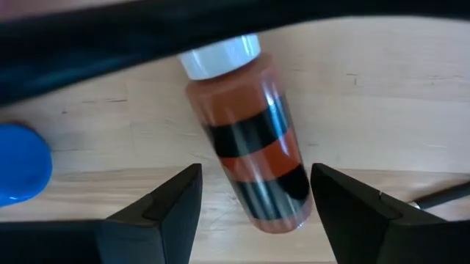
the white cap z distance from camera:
3.1 inches.
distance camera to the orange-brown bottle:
3.1 inches.
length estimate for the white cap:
1.1 inches.
